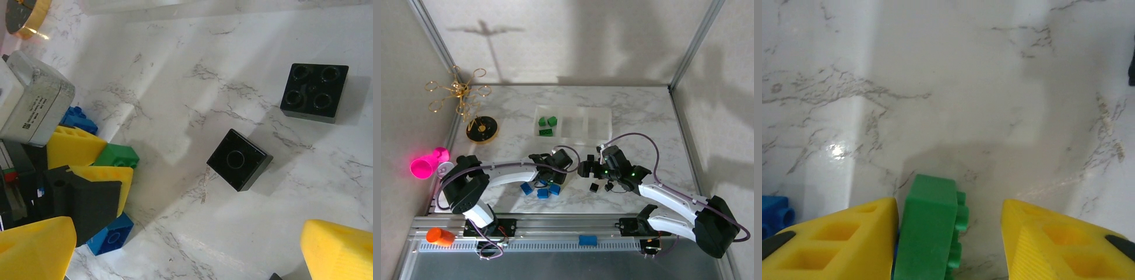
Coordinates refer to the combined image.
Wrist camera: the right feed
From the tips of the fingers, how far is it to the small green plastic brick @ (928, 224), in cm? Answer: 1.8
